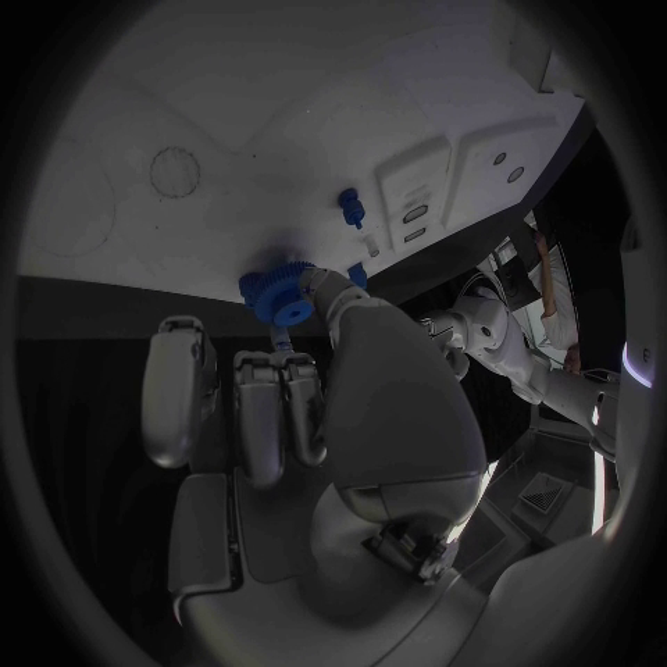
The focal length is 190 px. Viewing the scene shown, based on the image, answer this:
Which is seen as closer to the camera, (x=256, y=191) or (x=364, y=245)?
(x=256, y=191)

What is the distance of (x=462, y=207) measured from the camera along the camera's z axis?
0.494ft

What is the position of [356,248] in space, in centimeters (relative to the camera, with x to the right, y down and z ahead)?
(2.9, -6.8, 18.1)

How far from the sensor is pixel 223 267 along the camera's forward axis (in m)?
0.127

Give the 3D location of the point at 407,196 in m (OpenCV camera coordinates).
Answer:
(0.059, -0.080, 0.118)

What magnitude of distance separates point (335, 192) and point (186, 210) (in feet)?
0.285

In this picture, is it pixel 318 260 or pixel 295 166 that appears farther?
pixel 318 260

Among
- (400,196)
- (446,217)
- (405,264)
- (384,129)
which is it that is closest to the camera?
(384,129)

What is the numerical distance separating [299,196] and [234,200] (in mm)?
38

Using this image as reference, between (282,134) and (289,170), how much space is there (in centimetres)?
1.9

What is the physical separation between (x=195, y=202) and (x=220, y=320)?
149mm

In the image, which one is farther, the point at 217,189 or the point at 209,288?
the point at 209,288

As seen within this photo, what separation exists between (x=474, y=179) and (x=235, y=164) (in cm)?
18.0

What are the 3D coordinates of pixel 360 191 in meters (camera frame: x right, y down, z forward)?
(0.022, -0.076, 0.112)

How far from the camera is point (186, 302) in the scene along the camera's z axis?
14.1 cm

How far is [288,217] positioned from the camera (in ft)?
0.370

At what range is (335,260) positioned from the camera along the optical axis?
0.190 m

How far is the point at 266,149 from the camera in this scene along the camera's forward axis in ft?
0.219

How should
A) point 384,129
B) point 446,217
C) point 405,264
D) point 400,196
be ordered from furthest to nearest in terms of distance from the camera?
point 405,264 → point 446,217 → point 400,196 → point 384,129

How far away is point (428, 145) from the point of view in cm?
8.2

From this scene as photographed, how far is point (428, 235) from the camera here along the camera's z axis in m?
0.191

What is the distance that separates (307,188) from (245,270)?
7.8 centimetres

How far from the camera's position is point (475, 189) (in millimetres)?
125
